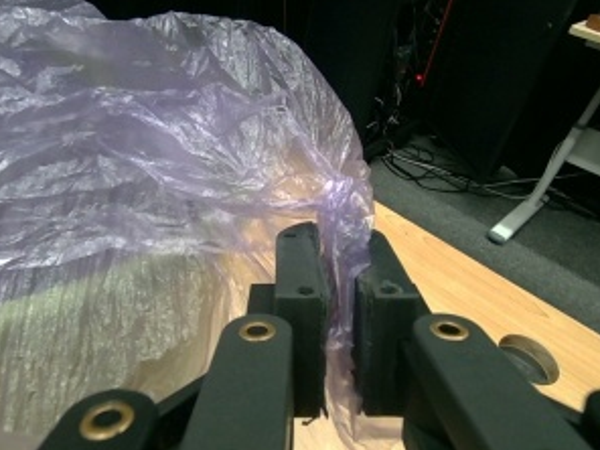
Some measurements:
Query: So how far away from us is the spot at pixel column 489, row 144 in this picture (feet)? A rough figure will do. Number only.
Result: 5
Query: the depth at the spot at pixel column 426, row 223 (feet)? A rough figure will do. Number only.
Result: 5
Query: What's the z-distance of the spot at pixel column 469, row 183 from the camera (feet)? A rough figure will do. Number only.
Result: 6
